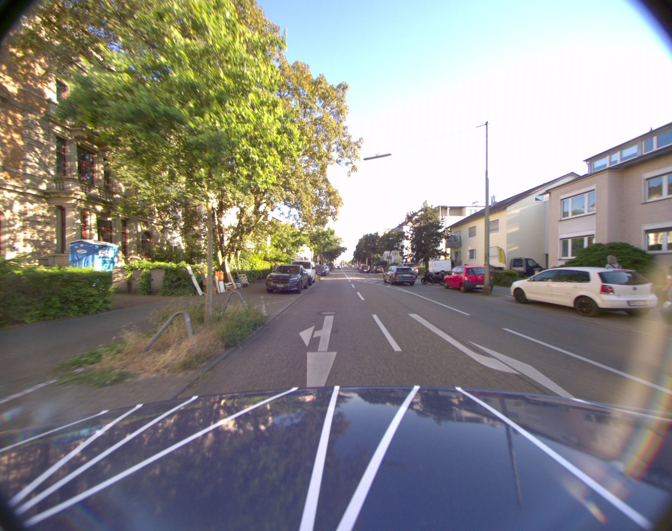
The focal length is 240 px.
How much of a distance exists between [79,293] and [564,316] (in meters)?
14.4

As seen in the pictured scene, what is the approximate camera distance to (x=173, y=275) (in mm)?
11150

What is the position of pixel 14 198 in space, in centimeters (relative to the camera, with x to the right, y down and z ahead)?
(-1436, -308, 1049)

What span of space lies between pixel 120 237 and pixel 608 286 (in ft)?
72.8

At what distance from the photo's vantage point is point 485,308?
9.14 metres

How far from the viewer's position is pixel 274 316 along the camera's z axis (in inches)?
306

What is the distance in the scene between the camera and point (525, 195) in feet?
84.9

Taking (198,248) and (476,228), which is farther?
(476,228)

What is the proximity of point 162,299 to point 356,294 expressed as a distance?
9.11m

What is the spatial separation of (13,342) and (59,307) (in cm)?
136

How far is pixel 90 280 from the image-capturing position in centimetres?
670

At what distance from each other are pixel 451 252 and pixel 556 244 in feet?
65.4

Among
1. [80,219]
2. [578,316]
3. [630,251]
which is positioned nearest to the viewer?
[578,316]

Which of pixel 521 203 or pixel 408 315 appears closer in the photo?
pixel 408 315

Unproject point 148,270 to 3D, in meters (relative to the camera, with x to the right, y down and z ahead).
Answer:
(-8.71, 0.10, 10.89)

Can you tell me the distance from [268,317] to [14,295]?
569 cm

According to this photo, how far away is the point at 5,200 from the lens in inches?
402

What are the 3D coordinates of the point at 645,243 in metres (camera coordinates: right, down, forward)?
(18.81, -1.53, 14.42)

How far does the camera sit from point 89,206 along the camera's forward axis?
12345 millimetres

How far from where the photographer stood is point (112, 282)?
7.30m

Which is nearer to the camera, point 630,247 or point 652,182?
point 630,247

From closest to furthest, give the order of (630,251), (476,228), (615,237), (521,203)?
(630,251), (615,237), (521,203), (476,228)

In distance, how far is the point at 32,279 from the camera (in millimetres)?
5771
